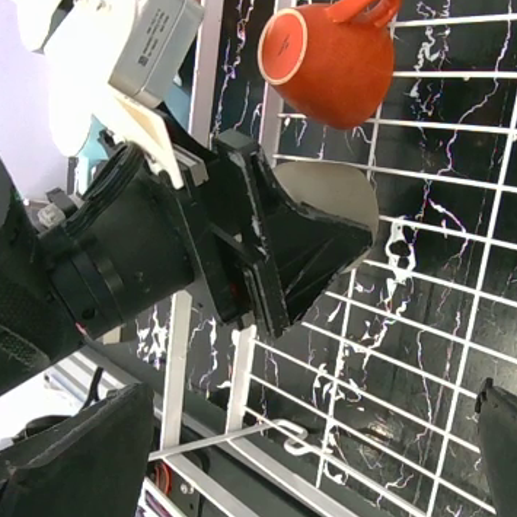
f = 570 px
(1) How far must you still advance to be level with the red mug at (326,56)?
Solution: 21.0 centimeters
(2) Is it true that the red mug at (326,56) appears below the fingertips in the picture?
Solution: no
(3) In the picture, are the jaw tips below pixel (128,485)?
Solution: no
